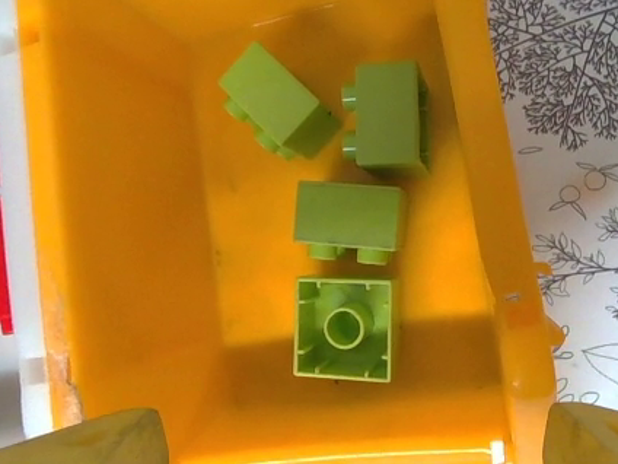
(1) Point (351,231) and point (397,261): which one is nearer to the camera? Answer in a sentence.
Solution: Point (351,231) is the nearer one.
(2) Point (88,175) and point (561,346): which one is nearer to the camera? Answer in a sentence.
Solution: Point (88,175) is the nearer one.
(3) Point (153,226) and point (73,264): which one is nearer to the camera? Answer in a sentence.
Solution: Point (73,264) is the nearer one.
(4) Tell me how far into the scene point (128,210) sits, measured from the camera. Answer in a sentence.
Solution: I'd say 7 inches.
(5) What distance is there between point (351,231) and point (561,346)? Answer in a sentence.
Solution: It comes to 3 inches.
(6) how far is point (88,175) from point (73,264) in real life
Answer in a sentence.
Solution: They're about 1 inch apart.
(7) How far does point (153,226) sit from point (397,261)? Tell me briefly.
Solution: Somewhere around 3 inches.
